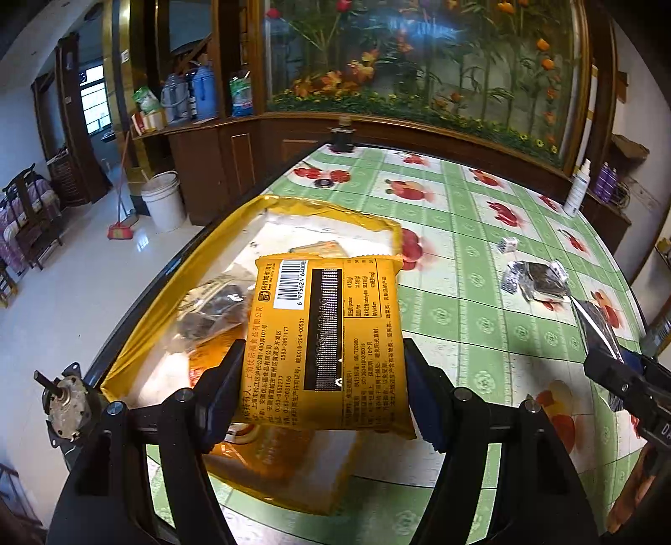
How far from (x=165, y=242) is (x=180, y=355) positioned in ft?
5.702

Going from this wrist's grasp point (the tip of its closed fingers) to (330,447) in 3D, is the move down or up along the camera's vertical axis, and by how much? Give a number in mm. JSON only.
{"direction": "down", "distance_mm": 85}

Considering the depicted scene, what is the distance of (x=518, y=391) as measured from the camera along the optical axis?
170 mm

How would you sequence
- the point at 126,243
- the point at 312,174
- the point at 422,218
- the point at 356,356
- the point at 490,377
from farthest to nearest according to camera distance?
1. the point at 126,243
2. the point at 312,174
3. the point at 422,218
4. the point at 490,377
5. the point at 356,356

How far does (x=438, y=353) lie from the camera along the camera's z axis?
0.682 feet

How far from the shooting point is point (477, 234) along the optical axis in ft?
1.134

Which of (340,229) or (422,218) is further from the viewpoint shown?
(422,218)

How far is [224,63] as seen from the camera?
3.379 feet

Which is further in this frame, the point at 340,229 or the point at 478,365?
the point at 340,229

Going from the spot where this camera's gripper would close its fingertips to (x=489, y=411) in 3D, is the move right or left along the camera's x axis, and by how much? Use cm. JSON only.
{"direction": "right", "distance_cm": 5.4}

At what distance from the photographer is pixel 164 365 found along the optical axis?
0.191m

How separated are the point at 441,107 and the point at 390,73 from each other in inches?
12.18

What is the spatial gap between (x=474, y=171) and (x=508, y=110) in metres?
0.892

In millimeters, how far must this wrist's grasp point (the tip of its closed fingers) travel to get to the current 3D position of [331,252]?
117

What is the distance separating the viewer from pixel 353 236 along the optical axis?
1.047 ft

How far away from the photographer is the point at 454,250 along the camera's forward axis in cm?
31.5

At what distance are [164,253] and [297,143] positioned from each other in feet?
3.664

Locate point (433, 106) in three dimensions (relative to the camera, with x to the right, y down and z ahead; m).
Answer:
(0.561, -0.855, 1.014)

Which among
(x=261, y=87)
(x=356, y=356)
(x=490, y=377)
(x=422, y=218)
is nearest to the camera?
(x=356, y=356)

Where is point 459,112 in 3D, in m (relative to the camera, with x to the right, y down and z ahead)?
(0.694, -0.825, 0.982)

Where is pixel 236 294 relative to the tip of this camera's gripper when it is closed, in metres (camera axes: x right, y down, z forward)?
(-0.066, -0.020, 0.061)

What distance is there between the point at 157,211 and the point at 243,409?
76.54 inches

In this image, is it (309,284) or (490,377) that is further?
(490,377)

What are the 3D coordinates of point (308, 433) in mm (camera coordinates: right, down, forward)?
(-10, 110, 155)

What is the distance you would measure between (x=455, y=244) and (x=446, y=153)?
104.1 cm

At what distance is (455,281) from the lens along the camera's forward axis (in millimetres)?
273

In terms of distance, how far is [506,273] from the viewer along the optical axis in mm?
278
